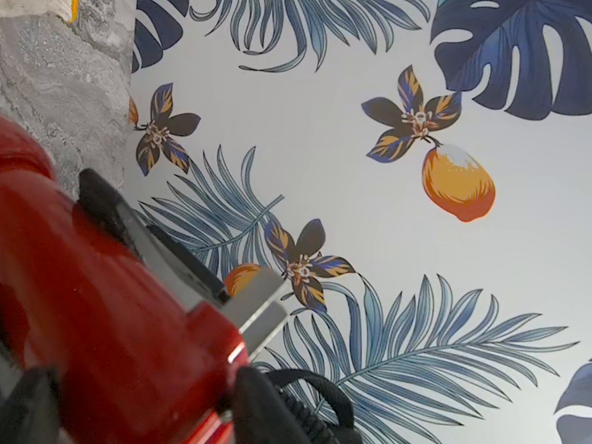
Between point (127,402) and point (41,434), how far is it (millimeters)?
17 mm.
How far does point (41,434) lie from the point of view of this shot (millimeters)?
84 mm.
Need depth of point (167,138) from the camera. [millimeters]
725 mm.
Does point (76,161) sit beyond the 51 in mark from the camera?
No.
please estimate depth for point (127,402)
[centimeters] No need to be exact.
10 cm.
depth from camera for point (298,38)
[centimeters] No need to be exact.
70 cm.
